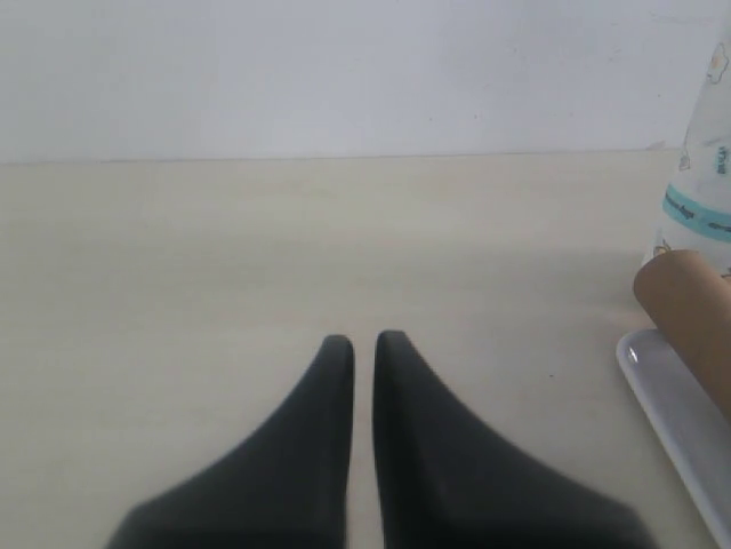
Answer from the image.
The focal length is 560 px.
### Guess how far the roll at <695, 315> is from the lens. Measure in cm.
About 33.1 cm

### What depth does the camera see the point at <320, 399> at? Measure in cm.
About 8.7 cm

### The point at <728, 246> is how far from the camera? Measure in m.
About 0.392 m

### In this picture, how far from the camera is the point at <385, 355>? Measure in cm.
About 10.5 cm

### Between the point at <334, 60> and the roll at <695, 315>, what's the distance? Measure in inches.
About 17.1 in

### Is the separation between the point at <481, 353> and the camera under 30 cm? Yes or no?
No

